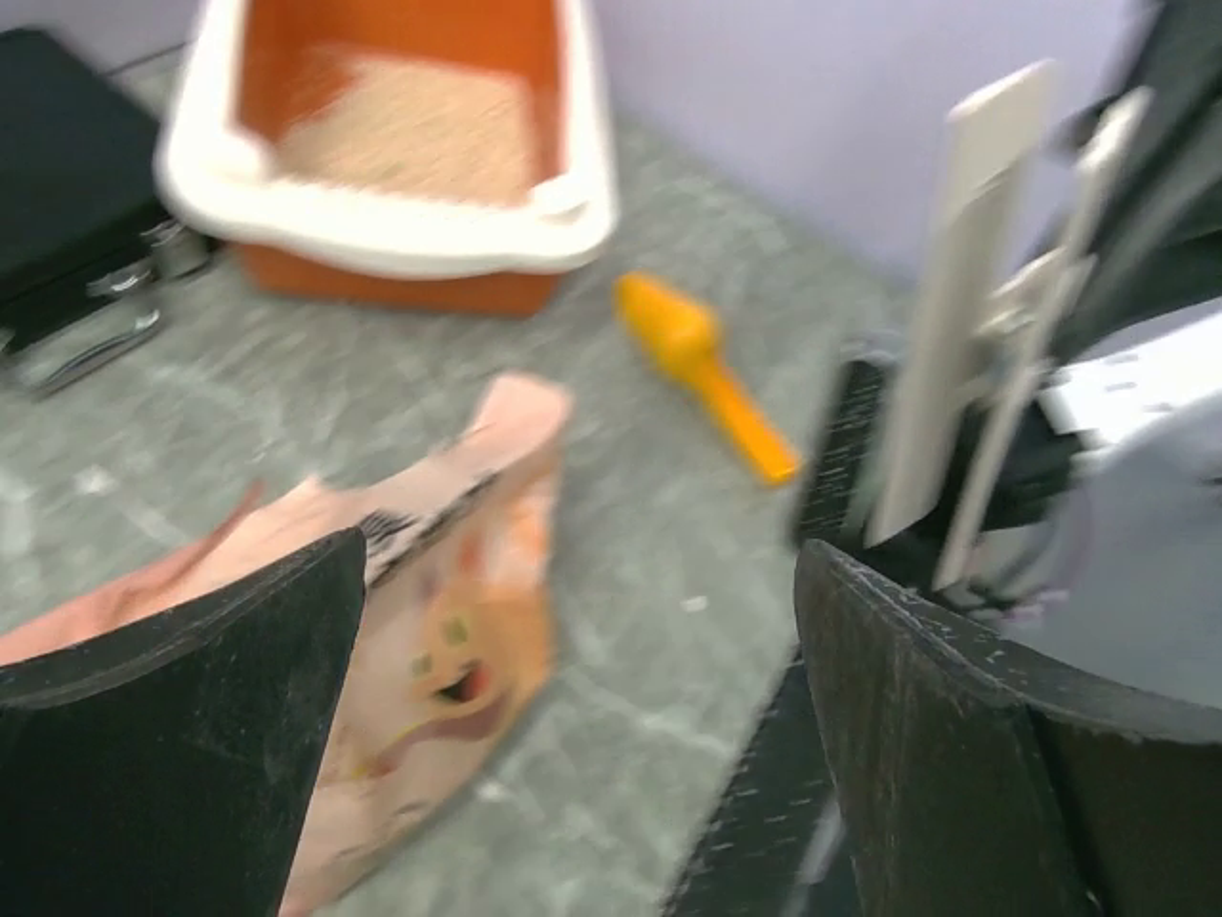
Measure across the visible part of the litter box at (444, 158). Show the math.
Real size ≈ 29.6 cm
Edge pixels: (157, 158), (611, 158)
Size in pixels = 611 - 157 = 454 px
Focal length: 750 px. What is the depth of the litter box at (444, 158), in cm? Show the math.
Distance = focal length · real size / size in pixels = 750 · 29.6 / 454 = 48.9 cm
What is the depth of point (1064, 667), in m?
0.085
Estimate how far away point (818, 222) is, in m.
0.788
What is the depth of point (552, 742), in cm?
44.0
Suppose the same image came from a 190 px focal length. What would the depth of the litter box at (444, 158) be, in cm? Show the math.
Distance = focal length · real size / size in pixels = 190 · 29.6 / 454 = 12.4 cm
